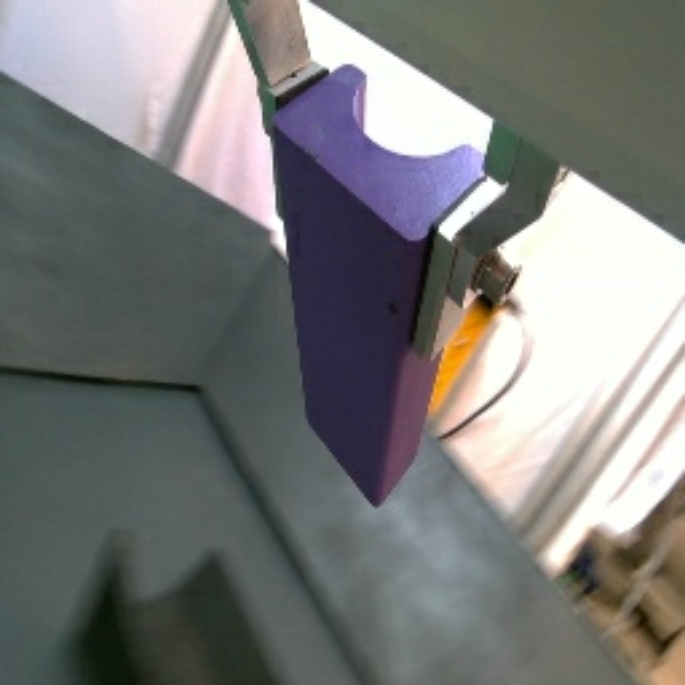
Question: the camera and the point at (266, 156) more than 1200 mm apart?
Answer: No

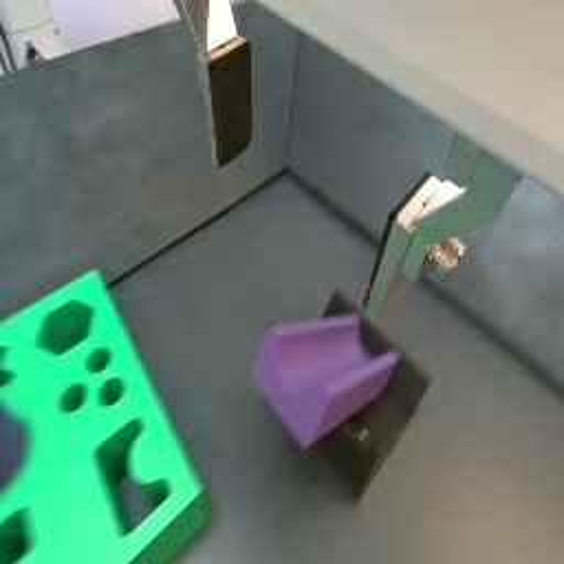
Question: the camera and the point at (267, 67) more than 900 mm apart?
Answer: No

